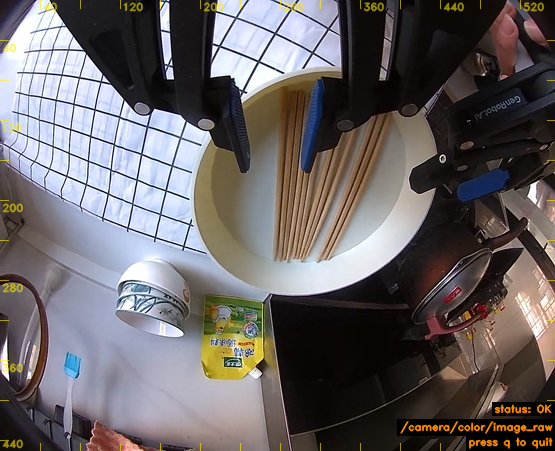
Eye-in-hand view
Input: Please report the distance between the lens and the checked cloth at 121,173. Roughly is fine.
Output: 24cm
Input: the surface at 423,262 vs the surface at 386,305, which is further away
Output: The surface at 386,305
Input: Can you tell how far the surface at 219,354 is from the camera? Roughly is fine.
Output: 34cm
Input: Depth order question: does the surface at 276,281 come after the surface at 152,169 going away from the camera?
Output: Yes
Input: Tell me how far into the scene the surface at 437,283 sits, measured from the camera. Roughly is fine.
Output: 23cm
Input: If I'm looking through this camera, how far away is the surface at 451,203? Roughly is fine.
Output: 30cm
